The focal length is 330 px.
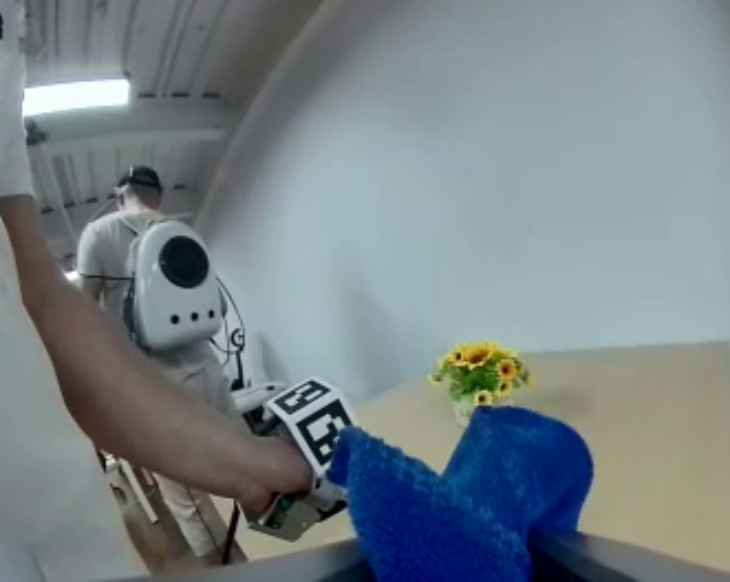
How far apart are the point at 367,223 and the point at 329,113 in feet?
2.007

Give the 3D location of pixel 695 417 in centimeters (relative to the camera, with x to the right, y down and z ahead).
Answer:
(46.4, 16.8, 29.5)

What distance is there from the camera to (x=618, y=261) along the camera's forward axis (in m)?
0.705

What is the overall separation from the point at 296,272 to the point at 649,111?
1.869 m

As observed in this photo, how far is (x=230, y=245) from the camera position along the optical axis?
2.914 m

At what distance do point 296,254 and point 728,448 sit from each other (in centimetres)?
208.4

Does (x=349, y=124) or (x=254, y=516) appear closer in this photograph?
(x=254, y=516)

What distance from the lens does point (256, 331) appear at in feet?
9.229

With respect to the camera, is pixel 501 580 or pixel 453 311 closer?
pixel 501 580

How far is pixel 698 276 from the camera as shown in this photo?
53.8cm

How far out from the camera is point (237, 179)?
8.588 feet

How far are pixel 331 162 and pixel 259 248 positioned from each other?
39.49 inches

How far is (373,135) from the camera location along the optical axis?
1422 mm

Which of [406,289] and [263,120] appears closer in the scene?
[406,289]

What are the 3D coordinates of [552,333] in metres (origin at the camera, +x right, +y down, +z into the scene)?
(0.558, 0.116, 0.896)

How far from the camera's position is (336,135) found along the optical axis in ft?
5.374

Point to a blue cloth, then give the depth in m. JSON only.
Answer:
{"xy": [459, 569], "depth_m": 0.059}

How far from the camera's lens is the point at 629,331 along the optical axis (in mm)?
698
